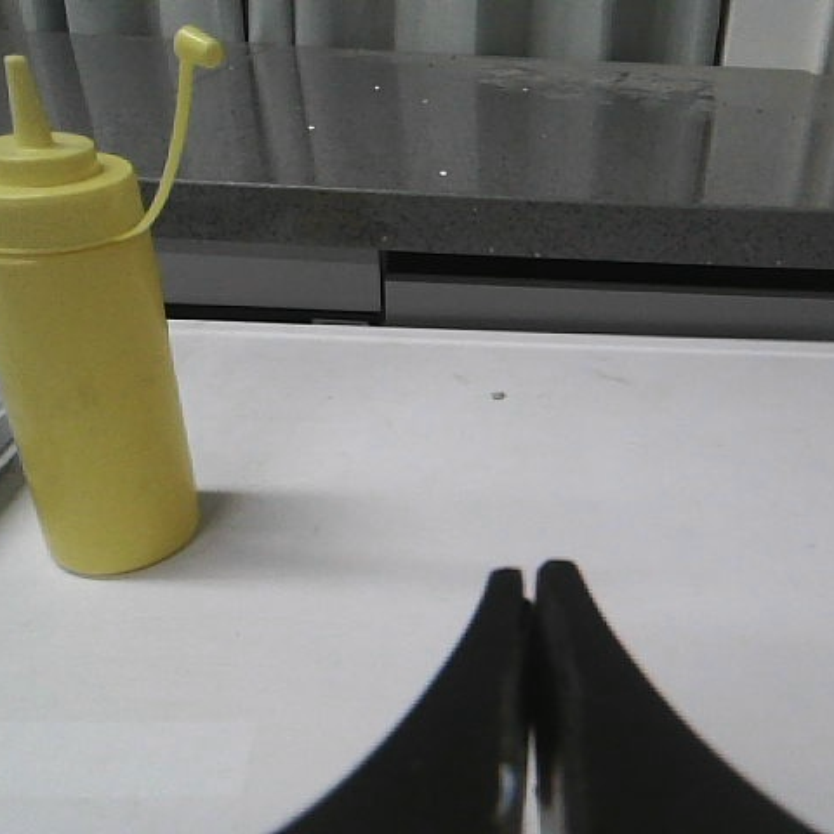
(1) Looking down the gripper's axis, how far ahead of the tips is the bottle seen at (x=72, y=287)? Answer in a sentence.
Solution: The approach-axis offset between the TCP and the bottle seen at (x=72, y=287) is 18.9 cm.
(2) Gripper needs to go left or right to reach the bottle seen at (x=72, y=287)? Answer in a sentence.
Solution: Relative to the end effector, the bottle seen at (x=72, y=287) falls on the left.
